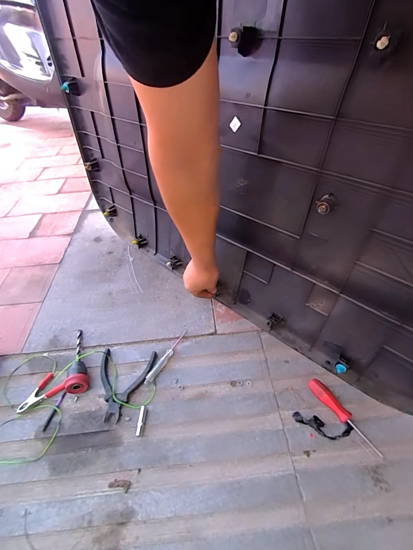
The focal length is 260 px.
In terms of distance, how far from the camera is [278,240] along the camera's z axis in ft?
1.635

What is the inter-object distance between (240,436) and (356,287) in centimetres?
32.8

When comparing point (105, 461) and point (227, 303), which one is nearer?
point (105, 461)

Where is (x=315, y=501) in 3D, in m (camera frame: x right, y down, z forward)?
(0.168, 0.348, 0.402)

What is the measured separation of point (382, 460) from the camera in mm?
425

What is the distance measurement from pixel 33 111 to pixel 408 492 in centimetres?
287.3

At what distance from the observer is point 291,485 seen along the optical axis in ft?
1.363

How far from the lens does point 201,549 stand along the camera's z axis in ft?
1.213

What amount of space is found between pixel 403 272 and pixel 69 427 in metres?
0.622

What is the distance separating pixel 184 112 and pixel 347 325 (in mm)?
446

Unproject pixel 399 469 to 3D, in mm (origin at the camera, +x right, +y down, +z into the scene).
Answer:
(307, 310, 416)

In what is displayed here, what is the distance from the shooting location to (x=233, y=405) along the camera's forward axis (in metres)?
0.499

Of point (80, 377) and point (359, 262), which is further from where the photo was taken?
point (80, 377)

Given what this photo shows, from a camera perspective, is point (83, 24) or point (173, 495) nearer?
point (173, 495)

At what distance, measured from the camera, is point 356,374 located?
510 mm

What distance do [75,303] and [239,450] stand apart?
1.723ft

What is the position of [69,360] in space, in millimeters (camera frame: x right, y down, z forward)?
(-301, 188, 577)

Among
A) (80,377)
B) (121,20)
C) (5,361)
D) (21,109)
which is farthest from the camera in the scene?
(21,109)

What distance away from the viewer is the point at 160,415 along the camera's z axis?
49.4 cm

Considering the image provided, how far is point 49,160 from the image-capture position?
1.425m

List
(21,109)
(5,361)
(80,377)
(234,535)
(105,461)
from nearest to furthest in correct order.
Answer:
(234,535), (105,461), (80,377), (5,361), (21,109)

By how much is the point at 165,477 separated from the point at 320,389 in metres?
0.307

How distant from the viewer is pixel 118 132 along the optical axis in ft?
2.101
